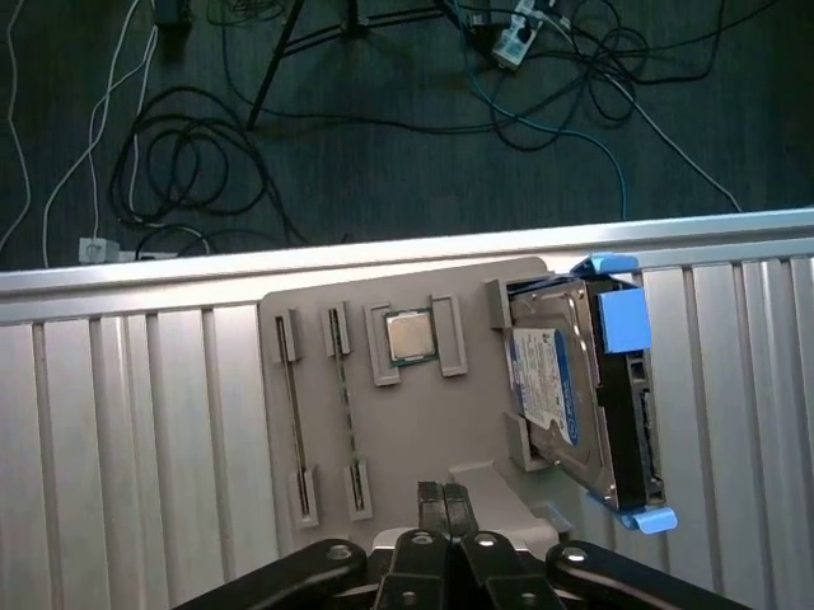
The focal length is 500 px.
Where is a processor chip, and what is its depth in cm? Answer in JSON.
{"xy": [411, 336], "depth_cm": 35.3}
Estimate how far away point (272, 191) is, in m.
1.207
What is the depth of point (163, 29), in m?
1.211
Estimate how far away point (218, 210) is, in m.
1.204
